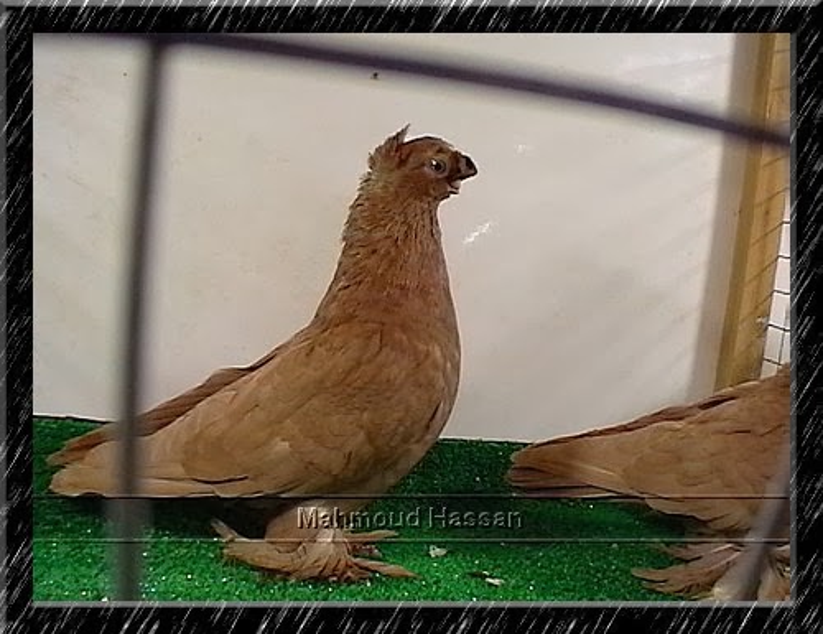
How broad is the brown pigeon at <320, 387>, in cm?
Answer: 11.0 centimeters
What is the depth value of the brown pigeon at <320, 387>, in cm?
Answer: 111.0 centimeters
